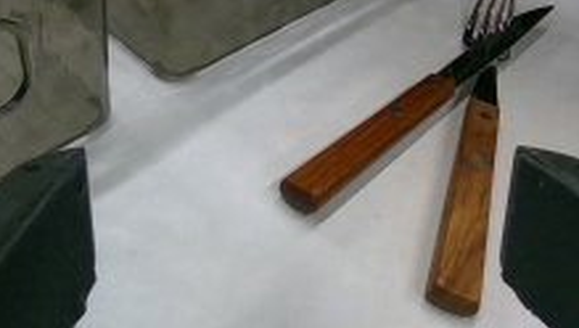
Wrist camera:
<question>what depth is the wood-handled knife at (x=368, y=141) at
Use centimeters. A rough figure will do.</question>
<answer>22 cm</answer>
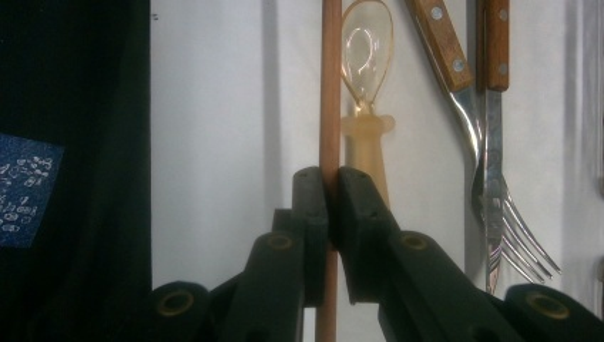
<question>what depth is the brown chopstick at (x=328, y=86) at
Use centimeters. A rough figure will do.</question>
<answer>9 cm</answer>
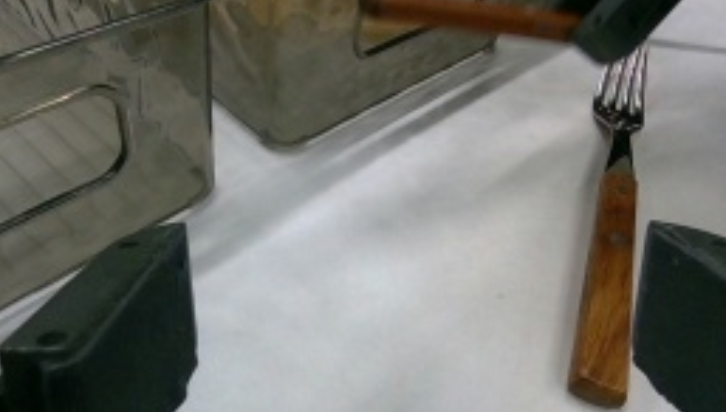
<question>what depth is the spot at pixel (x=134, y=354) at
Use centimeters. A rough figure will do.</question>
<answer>7 cm</answer>
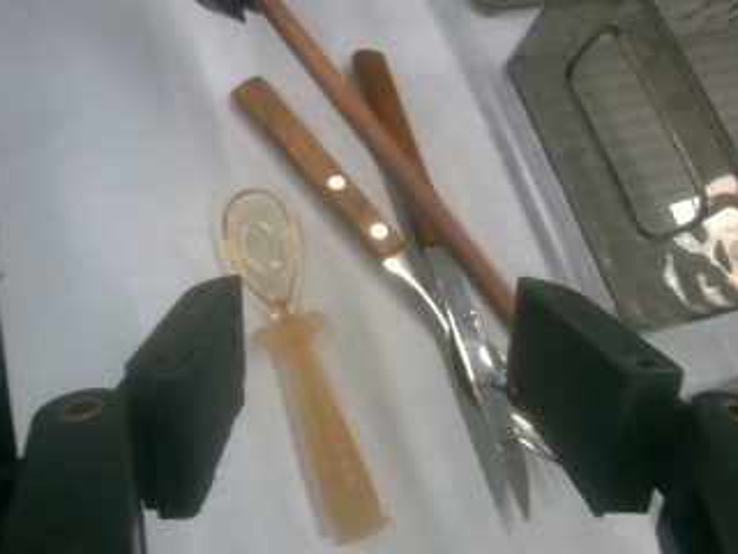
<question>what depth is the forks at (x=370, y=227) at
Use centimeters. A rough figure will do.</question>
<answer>20 cm</answer>
